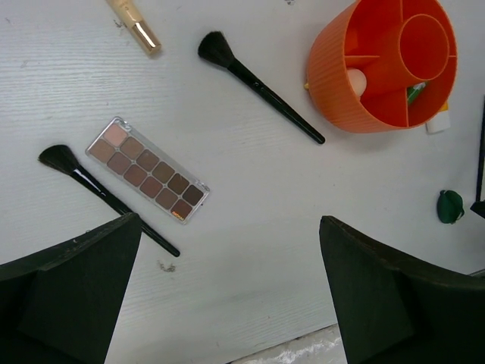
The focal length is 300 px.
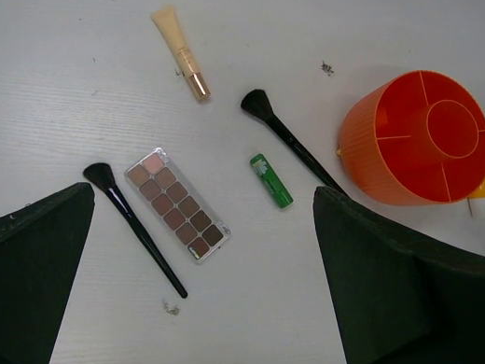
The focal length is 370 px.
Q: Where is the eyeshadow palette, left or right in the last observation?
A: left
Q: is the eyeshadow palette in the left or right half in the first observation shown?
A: left
